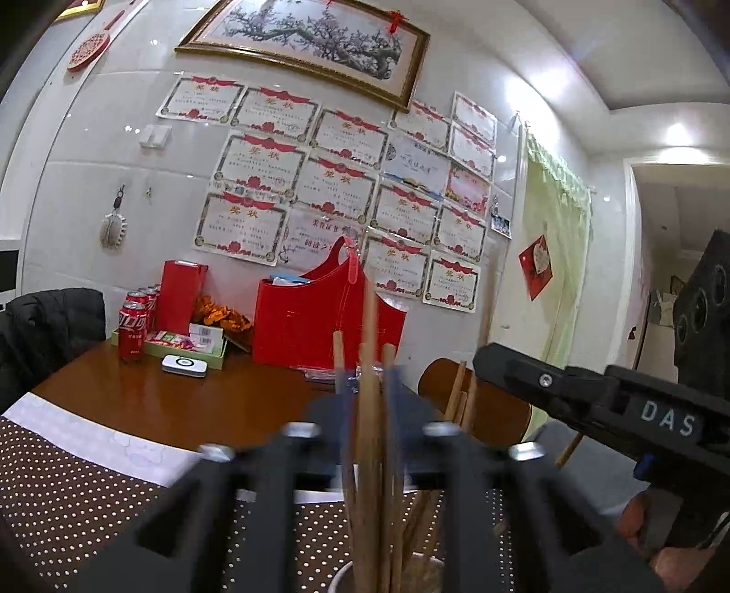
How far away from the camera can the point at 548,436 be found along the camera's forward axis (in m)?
0.457

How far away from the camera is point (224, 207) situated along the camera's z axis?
73.5 cm

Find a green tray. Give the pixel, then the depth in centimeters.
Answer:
(182, 342), 54.6 centimeters

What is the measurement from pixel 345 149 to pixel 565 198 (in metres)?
1.410

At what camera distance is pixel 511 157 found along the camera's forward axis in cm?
113.4

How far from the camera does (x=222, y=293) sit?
30.54 inches

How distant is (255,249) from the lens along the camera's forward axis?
79.6cm

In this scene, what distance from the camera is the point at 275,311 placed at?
0.666 metres

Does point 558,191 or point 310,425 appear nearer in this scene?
point 310,425

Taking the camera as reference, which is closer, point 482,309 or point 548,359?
point 482,309

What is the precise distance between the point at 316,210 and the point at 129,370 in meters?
0.696

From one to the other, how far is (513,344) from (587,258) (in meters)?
0.955

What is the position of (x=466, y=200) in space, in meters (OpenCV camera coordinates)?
(0.413, -0.436, 1.062)

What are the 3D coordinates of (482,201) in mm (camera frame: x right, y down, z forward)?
(500, -452, 1096)

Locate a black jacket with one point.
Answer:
(45, 333)

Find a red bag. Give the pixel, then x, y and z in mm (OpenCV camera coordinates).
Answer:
(315, 315), at (-130, 25, 694)

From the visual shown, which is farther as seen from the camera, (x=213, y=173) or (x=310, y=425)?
(x=213, y=173)

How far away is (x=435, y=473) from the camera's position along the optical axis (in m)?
0.066

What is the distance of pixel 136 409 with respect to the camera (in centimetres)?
28.9

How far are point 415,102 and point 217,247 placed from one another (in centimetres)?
92.0
